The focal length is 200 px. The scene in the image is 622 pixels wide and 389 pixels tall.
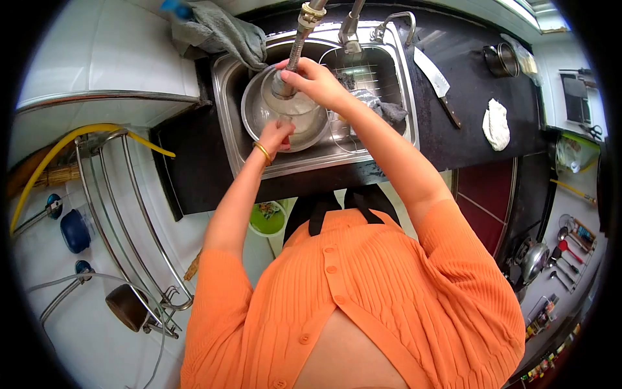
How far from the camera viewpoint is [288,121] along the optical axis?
0.445m

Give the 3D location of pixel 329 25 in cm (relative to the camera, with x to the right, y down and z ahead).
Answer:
(5.4, -46.3, 43.0)

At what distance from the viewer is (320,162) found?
1.844 ft

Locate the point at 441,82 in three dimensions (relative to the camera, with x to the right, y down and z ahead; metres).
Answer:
(0.411, -0.329, 0.456)

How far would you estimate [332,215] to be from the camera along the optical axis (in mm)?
480

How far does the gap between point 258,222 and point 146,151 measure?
0.832 m

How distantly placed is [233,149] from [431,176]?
51.6 centimetres

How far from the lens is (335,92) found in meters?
0.289

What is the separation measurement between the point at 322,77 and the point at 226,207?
28.7 cm

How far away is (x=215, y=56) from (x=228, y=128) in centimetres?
23.9

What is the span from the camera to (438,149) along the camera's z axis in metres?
0.529

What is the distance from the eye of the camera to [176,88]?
36.6 cm

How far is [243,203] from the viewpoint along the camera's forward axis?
1.214 ft

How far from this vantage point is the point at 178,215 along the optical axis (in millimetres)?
600

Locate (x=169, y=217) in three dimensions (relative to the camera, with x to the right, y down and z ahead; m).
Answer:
(-0.492, 0.106, 0.565)

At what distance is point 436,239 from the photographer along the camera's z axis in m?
0.214
